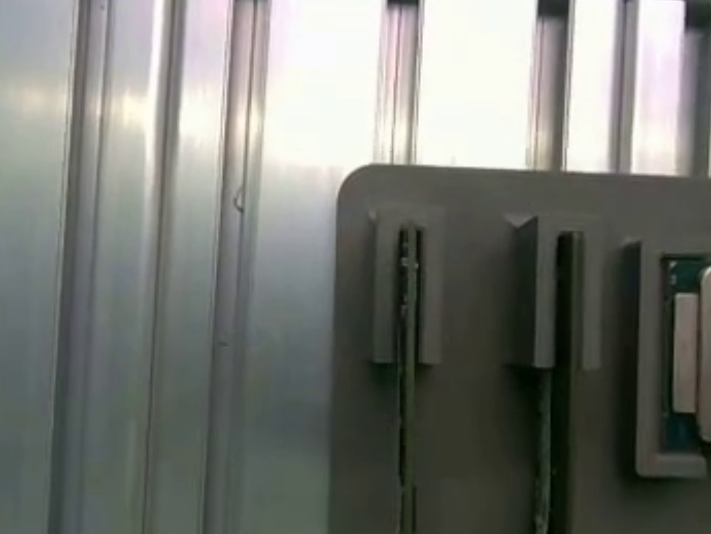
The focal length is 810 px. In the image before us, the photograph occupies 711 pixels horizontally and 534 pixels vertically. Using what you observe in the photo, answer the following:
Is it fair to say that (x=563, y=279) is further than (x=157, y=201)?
No

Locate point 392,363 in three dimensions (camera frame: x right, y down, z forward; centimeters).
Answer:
(0.9, 2.4, 20.3)

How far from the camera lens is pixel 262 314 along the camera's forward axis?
0.685ft

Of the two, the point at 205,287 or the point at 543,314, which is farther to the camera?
the point at 205,287

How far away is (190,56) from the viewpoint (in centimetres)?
21.7

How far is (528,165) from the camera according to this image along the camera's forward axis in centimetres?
21.6

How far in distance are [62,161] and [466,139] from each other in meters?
0.10

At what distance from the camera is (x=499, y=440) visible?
0.658ft

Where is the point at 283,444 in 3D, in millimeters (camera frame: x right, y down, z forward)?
(-18, 45, 205)

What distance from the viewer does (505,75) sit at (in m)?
0.22

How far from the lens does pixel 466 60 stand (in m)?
0.22

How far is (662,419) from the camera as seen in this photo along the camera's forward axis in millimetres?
193

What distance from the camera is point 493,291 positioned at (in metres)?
0.20

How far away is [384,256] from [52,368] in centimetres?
9.1

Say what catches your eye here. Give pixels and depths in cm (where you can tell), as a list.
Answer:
- ribbed metal table [21, 351]: 20.8 cm
- ram [407, 436]
- grey holder [491, 516]: 19.8 cm

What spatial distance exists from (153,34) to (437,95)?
7.6cm

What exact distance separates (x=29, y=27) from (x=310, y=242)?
92mm
